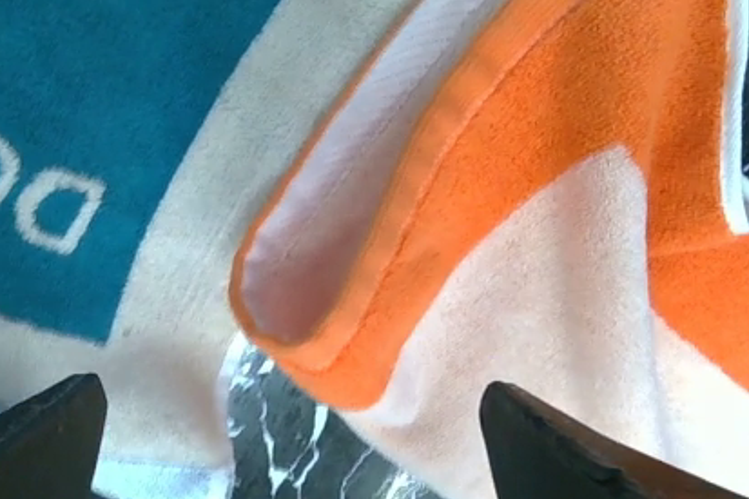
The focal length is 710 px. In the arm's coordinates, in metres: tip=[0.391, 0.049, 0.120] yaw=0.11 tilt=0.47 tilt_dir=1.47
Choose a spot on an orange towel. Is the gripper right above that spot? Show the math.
Orange towel: at (523, 209)
Where the gripper would land: (266, 254)
Gap right in the image ≈ 0.083 m
Gap up in the image ≈ 0.016 m
Image right, in the arm's axes = (cos(yaw), sin(yaw)) = (cos(0.11), sin(0.11)) = (0.994, 0.110)
Image up, in the arm's axes = (-sin(yaw), cos(yaw)) = (-0.110, 0.994)
Move = gap right · image right + gap up · image up = 0.083 · (0.994, 0.110) + 0.016 · (-0.110, 0.994) = (0.081, 0.025) m
Target = tip + move = (0.391, 0.049) + (0.081, 0.025) = (0.472, 0.074) m
Length of the move = √(0.081² + 0.025²) = 0.085 m
Lined up (within 0.02 m)? 0.085 ≥ 0.02, so no
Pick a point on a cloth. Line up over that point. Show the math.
Cloth: at (127, 39)
Where the gripper would land: (266, 254)
Gap right in the image ≈ -0.039 m
Gap up in the image ≈ 0.067 m
Image right, in the arm's axes = (cos(yaw), sin(yaw)) = (cos(0.11), sin(0.11)) = (0.994, 0.110)
Image up, in the arm's axes = (-sin(yaw), cos(yaw)) = (-0.110, 0.994)
Move = gap right · image right + gap up · image up = -0.039 · (0.994, 0.110) + 0.067 · (-0.110, 0.994) = (-0.046, 0.062) m
Target = tip + move = (0.391, 0.049) + (-0.046, 0.062) = (0.345, 0.111) m
Length of the move = √((-0.046)² + 0.062²) = 0.077 m
Already lined up (within 0.02 m)? 0.077 ≥ 0.02, so no
